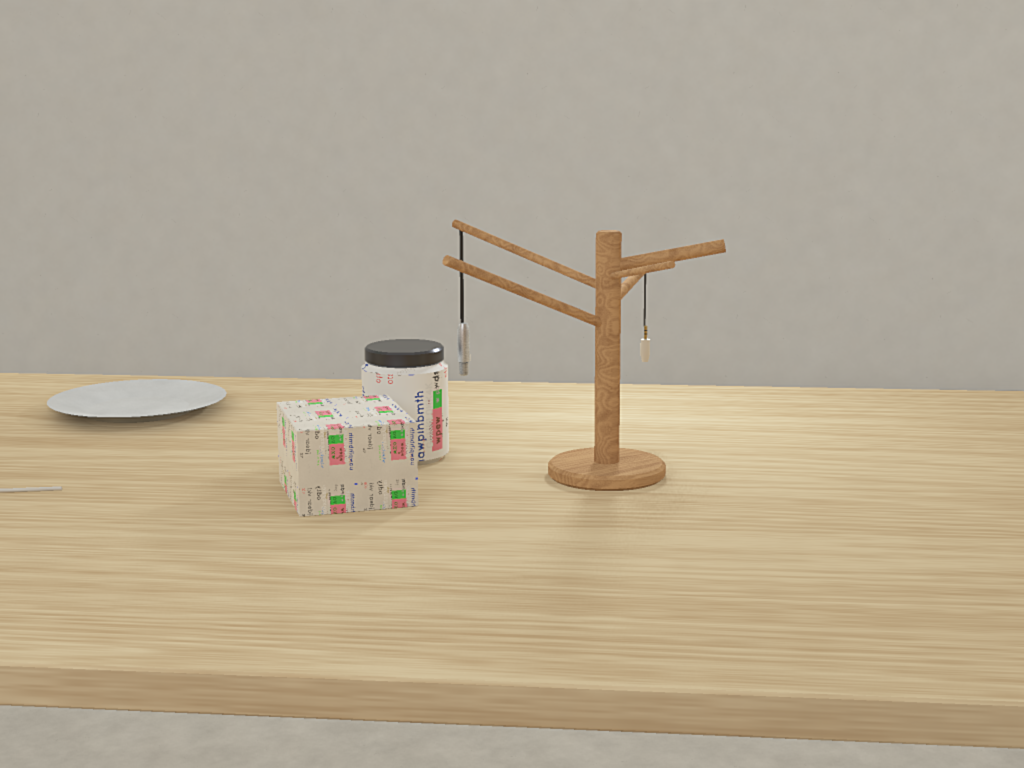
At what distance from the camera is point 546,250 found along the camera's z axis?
194.83 inches

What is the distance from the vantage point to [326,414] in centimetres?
129.4

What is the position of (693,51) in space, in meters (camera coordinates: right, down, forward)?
(0.584, -1.070, 4.786)

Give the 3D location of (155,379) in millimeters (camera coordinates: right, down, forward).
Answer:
(-415, -5, 1733)

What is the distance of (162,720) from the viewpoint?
97.42 inches

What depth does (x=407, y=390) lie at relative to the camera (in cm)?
138.9

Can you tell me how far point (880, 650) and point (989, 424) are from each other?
670 millimetres

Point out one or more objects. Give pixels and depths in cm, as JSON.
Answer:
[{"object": "plate", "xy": [136, 400], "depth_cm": 167.7}, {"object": "jar", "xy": [413, 388], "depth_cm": 139.0}]

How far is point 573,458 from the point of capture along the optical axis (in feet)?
4.534

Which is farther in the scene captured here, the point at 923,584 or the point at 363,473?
the point at 363,473

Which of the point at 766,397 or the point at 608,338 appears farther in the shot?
the point at 766,397

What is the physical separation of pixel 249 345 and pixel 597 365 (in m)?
3.859

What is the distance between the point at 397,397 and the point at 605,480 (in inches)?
8.48

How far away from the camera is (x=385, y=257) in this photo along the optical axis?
196.32 inches

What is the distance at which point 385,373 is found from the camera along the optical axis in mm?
1389

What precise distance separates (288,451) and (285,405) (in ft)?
0.182

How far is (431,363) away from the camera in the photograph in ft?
4.588

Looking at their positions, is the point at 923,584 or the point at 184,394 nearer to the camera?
the point at 923,584
